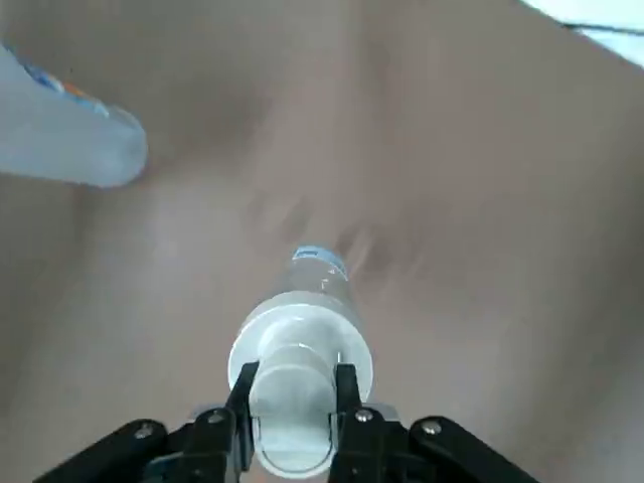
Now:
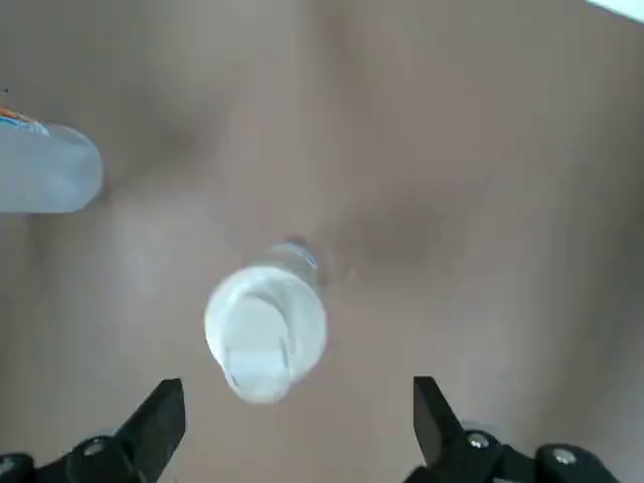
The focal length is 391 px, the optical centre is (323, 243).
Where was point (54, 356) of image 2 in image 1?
[79, 320]
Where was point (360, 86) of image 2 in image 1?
[396, 103]
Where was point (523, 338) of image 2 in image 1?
[521, 361]
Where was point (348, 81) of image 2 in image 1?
[385, 97]
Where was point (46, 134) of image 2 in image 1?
[106, 114]
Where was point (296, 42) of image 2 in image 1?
[341, 56]
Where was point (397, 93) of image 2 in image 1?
[430, 114]
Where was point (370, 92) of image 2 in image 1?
[405, 110]
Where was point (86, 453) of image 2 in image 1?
on the gripper
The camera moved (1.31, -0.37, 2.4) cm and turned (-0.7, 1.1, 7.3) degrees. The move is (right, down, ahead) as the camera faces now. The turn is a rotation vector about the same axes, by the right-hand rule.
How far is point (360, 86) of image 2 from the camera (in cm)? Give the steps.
Match in image 1: (396, 103)
Lens distortion: small
With the camera's turn undone = (396, 103) rotated by (0.7, -1.1, -7.3) degrees = (370, 90)
Shift in x = 370 - 360 = 10 px
Pixels from centre = 370 - 323 = 47 px
Depth = (focal length × move right - pixels from centre × move ahead) / shift = (391 × 1.31 - 47 × 2.4) / 10 = (512.21 - 112.8) / 10 = 399.41 / 10 = 39.9 cm
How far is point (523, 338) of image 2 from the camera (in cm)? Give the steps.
Match in image 1: (521, 361)
Lens distortion: small
With the camera's turn undone = (521, 361) rotated by (0.7, -1.1, -7.3) degrees = (524, 329)
Shift in y = 329 - 338 = -9 px, too small to triangulate
Depth ≈ 42.7 cm
